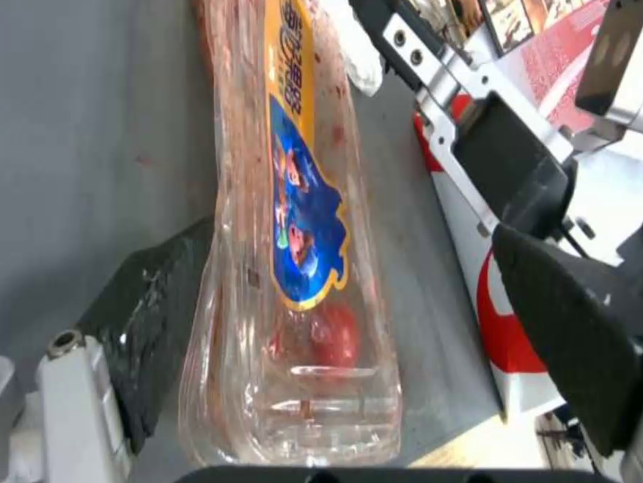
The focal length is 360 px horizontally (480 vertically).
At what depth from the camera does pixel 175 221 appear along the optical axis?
0.449ft

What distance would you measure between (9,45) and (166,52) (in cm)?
5.9

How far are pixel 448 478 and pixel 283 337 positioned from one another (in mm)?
76

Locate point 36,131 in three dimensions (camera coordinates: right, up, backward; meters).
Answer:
(-0.087, 0.025, -0.109)

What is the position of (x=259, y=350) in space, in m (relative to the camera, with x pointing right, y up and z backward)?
(-0.019, -0.026, -0.112)

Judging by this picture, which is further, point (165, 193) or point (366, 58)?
point (366, 58)

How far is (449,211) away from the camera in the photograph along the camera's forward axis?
1.379 ft

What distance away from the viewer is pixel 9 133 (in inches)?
4.06

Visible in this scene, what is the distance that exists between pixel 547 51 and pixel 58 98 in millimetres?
403

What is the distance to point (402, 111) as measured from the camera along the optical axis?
43.9cm

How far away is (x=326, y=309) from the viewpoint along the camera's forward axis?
0.14m

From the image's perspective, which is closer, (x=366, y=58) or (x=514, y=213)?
(x=514, y=213)

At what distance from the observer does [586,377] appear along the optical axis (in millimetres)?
84

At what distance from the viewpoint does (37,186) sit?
0.343 feet

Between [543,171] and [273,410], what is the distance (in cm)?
11.7

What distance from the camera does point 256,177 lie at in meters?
0.13

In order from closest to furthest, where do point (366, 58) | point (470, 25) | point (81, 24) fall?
point (81, 24) → point (366, 58) → point (470, 25)

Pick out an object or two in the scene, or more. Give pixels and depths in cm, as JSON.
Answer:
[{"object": "tray", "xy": [291, 264], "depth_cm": 13.1}]
